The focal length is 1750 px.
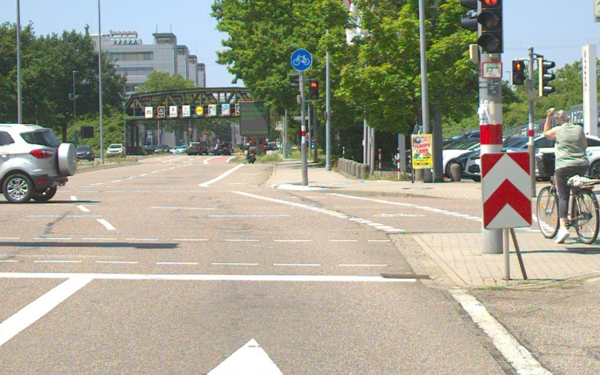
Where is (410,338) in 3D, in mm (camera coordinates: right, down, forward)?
(830, 1128, 13139)

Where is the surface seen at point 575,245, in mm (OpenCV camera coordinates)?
(3559, 748, 22577)

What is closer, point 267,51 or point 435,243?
point 435,243

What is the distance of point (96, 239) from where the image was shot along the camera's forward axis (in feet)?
76.8

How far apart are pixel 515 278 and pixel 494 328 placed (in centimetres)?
415

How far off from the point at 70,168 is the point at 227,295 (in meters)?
20.2

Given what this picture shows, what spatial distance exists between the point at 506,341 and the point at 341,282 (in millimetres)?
4791

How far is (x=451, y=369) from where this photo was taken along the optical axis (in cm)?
1138

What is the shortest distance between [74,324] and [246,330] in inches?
53.5

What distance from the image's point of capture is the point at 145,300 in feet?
51.3

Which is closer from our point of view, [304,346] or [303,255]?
[304,346]

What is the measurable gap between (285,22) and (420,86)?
31436 mm

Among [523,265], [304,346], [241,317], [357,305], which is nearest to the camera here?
[304,346]

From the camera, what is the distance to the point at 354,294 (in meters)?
16.5

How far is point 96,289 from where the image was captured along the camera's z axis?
16.7 meters

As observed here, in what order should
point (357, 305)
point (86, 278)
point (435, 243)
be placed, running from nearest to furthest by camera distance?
point (357, 305), point (86, 278), point (435, 243)

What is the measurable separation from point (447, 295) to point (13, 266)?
5122mm

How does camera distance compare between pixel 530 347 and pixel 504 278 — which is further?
pixel 504 278

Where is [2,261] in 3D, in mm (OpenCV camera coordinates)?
(-3353, 829, 19819)

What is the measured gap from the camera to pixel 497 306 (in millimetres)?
15374

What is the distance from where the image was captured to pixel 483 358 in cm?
1205

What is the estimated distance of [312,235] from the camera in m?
24.6

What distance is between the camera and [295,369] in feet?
37.0
